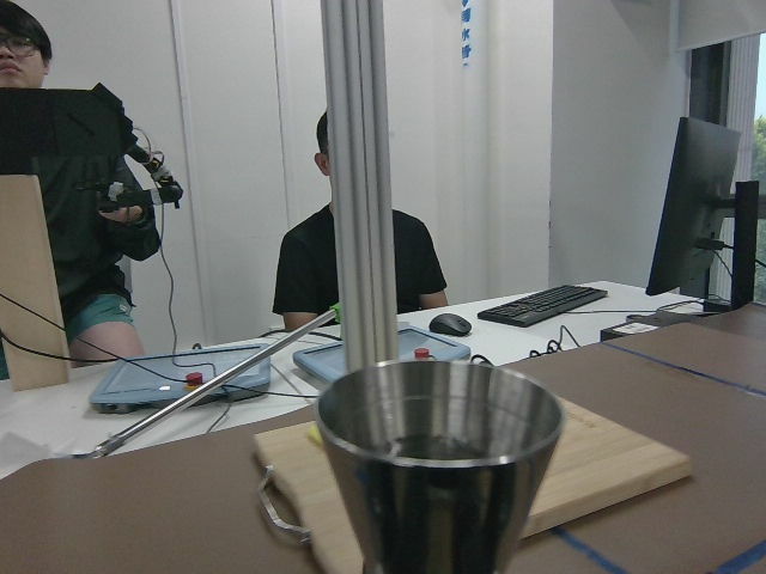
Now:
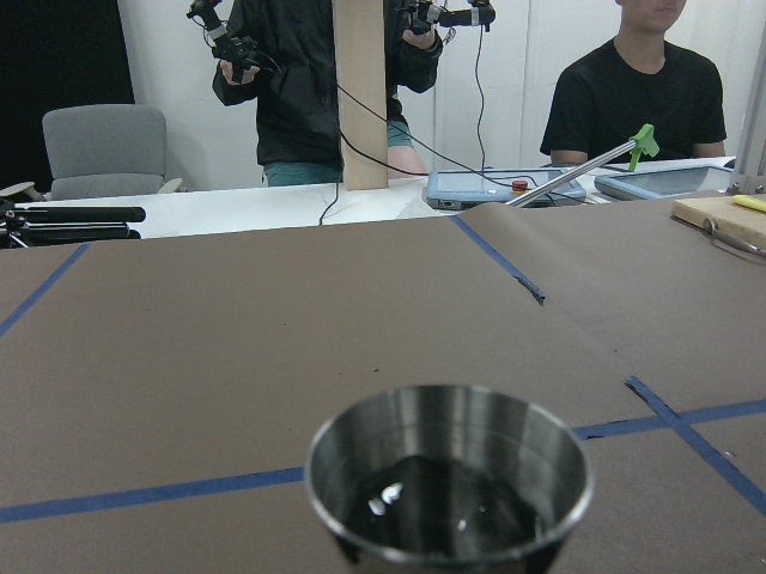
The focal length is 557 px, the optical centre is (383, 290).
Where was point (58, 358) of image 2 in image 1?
out of view
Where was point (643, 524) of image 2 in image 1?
out of view
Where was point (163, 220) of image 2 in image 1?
out of view
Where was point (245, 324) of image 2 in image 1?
out of view
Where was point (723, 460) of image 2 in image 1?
out of view
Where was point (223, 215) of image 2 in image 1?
out of view
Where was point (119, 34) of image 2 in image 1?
out of view
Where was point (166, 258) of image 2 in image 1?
out of view
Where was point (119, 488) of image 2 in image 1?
out of view
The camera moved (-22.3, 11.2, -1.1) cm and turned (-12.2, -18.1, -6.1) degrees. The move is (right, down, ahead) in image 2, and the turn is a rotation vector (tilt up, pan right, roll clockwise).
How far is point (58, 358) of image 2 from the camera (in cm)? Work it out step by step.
Same point in image 1: out of view, so can't triangulate
Depth by eye ≈ 37.0 cm
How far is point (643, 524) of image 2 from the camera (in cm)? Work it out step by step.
Same point in image 1: out of view, so can't triangulate
Depth by eye ≈ 22.8 cm
